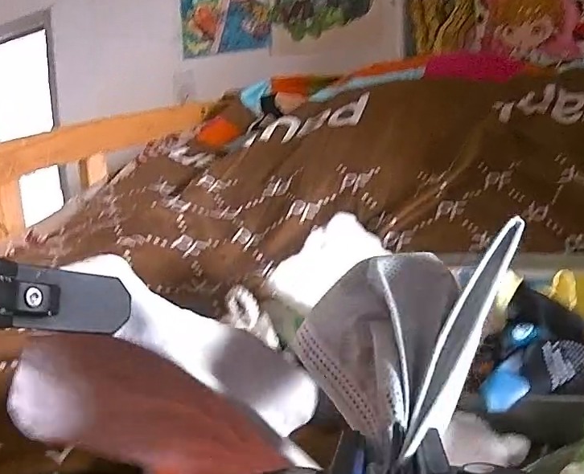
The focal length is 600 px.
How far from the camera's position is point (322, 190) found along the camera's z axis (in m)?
0.720

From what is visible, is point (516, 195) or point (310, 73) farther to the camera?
point (310, 73)

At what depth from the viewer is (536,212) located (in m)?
0.609

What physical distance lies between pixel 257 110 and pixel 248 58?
28.0 cm

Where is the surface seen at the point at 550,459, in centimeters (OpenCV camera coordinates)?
(12.0, 10.4, 24.6)

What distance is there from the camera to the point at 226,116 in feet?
3.653

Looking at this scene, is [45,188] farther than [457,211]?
Yes

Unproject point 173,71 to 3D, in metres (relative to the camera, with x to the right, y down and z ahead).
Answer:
(-0.309, -0.423, 1.463)

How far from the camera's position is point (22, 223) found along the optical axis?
76.8 cm

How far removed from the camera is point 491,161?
2.249 ft

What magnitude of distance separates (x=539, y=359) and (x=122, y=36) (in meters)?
1.464

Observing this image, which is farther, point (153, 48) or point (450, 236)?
point (153, 48)

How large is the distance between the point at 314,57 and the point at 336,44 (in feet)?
0.191

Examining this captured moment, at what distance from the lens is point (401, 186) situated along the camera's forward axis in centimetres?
70.3

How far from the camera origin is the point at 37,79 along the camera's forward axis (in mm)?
1676

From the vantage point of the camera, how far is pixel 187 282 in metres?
0.588

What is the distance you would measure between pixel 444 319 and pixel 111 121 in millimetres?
878

